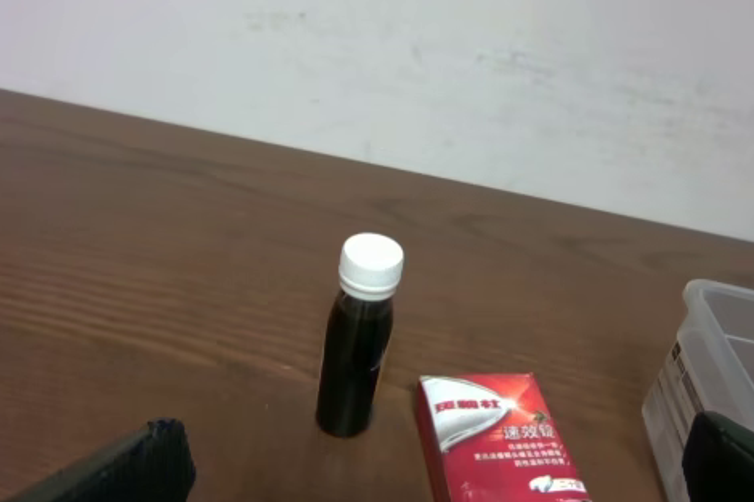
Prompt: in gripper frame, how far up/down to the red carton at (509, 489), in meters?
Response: Move the gripper 0.133 m down.

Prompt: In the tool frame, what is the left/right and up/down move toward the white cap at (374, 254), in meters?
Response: You'd move 0.023 m to the left and 0.031 m down.

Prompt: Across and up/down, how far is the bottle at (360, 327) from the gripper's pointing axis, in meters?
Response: To center the bottle at (360, 327) on the tool axis, the gripper moves 0.031 m to the left and 0.068 m down.

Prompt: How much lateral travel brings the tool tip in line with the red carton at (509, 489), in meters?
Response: About 0.040 m to the right.

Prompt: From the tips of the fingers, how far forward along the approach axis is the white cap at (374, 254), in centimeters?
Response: Close to 14.4 cm.

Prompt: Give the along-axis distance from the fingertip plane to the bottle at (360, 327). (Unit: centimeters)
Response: Estimated 13.9 cm.

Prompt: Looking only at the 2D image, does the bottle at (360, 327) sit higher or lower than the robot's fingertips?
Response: The bottle at (360, 327) is higher in the 2D image.

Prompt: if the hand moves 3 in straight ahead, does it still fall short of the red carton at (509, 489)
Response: Yes

